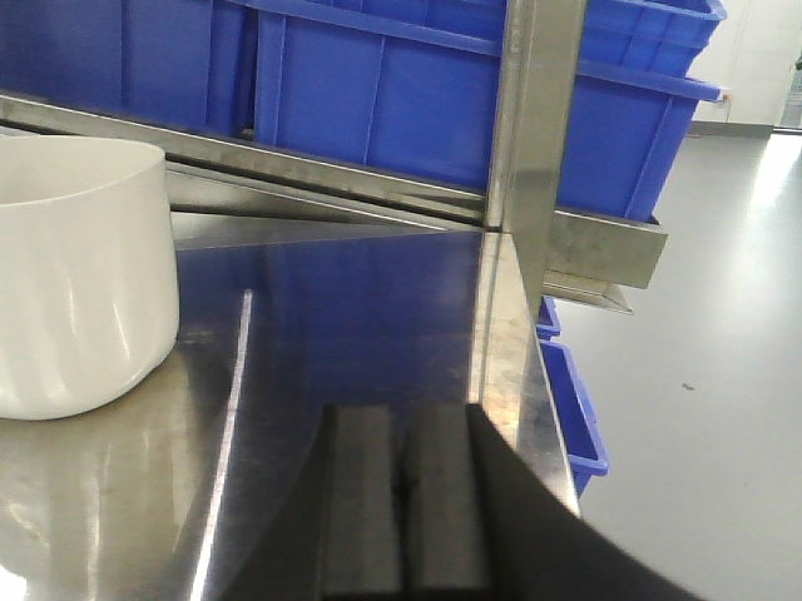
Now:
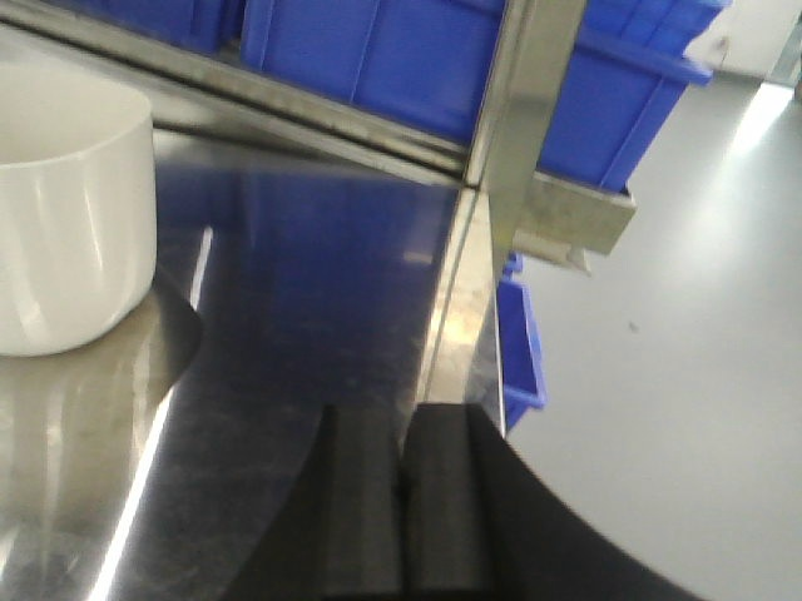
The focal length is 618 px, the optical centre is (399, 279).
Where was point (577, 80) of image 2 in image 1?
[585, 114]
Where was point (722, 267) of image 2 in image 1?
[769, 312]
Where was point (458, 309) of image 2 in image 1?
[497, 338]
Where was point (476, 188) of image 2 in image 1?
[499, 229]
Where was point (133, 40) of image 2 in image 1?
[153, 137]
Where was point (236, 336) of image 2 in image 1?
[266, 383]
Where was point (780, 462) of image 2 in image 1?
out of view
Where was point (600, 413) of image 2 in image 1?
[670, 478]
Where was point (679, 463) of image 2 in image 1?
[766, 523]
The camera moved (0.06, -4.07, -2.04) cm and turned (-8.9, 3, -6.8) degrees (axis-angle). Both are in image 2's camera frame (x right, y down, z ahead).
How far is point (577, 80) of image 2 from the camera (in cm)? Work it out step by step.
Same point in image 1: (585, 114)
Lens distortion: small
Without the rotation = (585, 114) rotated by (8.9, -3, 6.8) degrees = (584, 32)
Parallax in y = 32 − 80 = -48 px
Pixels from centre = 32 − 279 = -247 px
Depth = (focal length × move down − pixels from centre × move ahead) ÷ parallax = (618 × (-4.07) − (-247) × (-2.04)) ÷ (-48) = (-2515.26 − 503.88) ÷ (-48) = -3019.14 ÷ (-48) = 62.9 cm
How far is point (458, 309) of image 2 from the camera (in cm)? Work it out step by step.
Same point in image 1: (497, 338)
Lens distortion: small
Without the rotation = (497, 338) rotated by (8.9, -3, 6.8) degrees = (462, 251)
Parallax in y = 251 − 309 = -58 px
Pixels from centre = 251 − 279 = -28 px
Depth = (focal length × move down − pixels from centre × move ahead) ÷ parallax = (618 × (-4.07) − (-28) × (-2.04)) ÷ (-58) = (-2515.26 − 57.12) ÷ (-58) = -2572.38 ÷ (-58) = 44.4 cm
